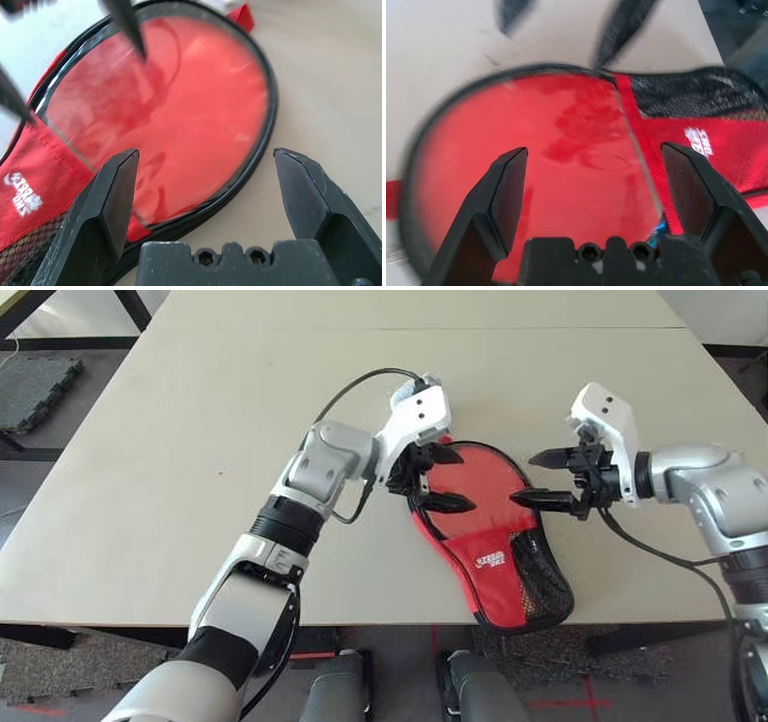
Who is nearer to the camera, the surface at (16, 84) or the surface at (254, 211)?
The surface at (254, 211).
Estimate, in the real 3D scene, the distance from the ping-pong paddle at (197, 101) to the surface at (153, 168). Answer in centimeters. Roughly is fine.
6 centimetres.
How far from the camera would you say the ping-pong paddle at (197, 101) is, in centimeters? Roughly is fine.
19 centimetres.
What distance is the surface at (203, 212) from the camera at, in centimeters? Roughly is fine.
16 centimetres.
Estimate the distance between the camera and the surface at (19, 160). Answer in centimeters. Roughly is fine.
17 centimetres.
Tell me the distance from the camera to the surface at (307, 88). Answer in centimeters. Roughly is fine.
19 centimetres.
